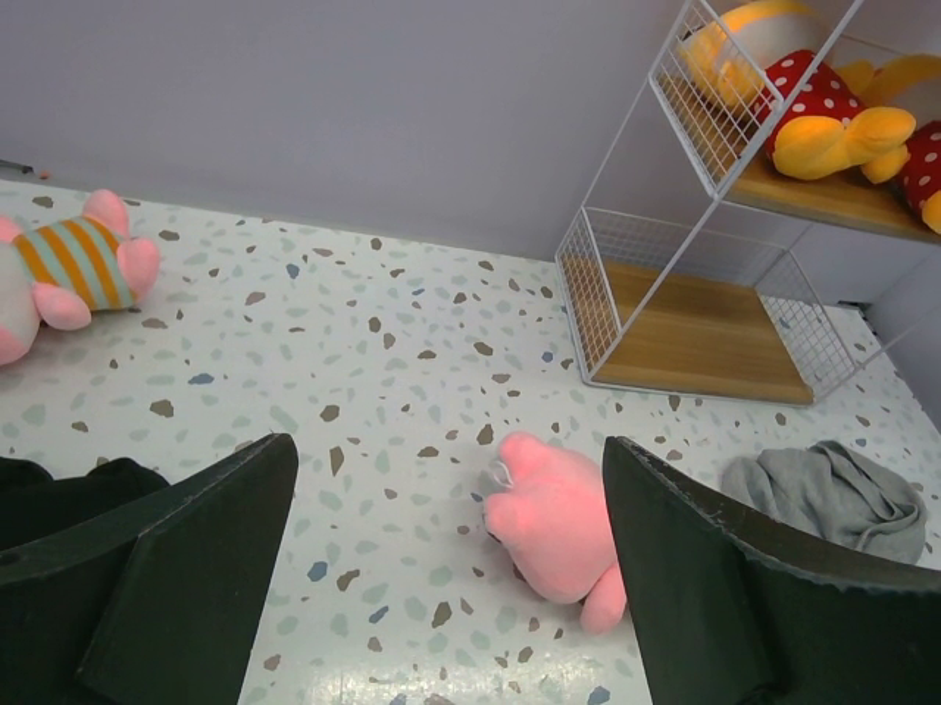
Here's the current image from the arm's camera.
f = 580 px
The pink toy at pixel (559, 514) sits 28 cm from the gripper's fingertips.
